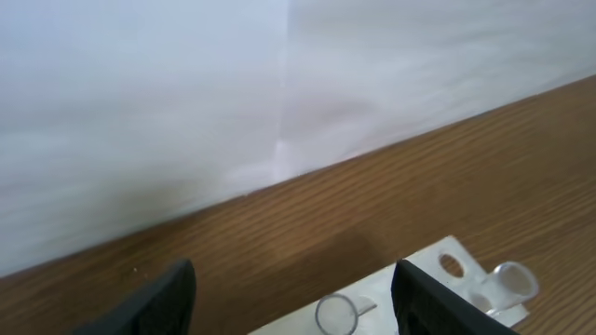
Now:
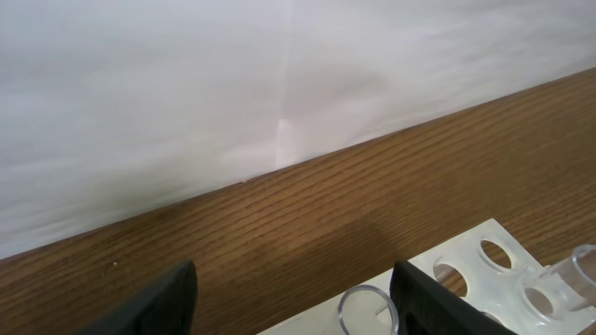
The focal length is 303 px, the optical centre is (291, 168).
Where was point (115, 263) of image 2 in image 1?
[135, 269]
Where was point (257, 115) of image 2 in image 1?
[257, 140]
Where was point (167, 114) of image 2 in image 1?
[180, 143]
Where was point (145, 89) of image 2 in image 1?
[163, 125]
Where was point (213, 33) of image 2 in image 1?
[220, 78]
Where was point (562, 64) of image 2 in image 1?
[541, 81]
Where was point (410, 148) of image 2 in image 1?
[396, 163]
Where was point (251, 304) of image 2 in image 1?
[253, 305]
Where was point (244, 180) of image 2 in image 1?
[246, 194]
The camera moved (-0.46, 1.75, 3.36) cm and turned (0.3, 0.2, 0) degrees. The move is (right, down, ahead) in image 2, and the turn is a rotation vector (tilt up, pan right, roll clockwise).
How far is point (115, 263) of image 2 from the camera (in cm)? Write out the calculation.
Match in image 1: (135, 269)
Lens distortion: small
Corrected for the turn = (135, 269) rotated by (-0.3, -0.2, 0) degrees = (133, 271)
Disparity in x = 133 - 115 = 18 px
Pixels from centre = 133 - 291 = -158 px
Depth = (focal length * move right - pixels from centre * move ahead) / disparity = (303 * (-0.46) - (-158) * 3.36) / 18 = (-139.38 - (-530.88)) / 18 = 391.5 / 18 = 21.8 cm
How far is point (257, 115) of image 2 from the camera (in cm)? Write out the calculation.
Match in image 1: (257, 140)
Lens distortion: small
Corrected for the turn = (257, 140) rotated by (-0.3, -0.2, 0) degrees = (256, 142)
Disparity in y = 142 - 115 = 27 px
Pixels from centre = 142 - 168 = -26 px
Depth = (focal length * move down - pixels from centre * move ahead) / disparity = (303 * 1.75 - (-26) * 3.36) / 27 = (530.25 - (-87.36)) / 27 = 617.61 / 27 = 22.9 cm
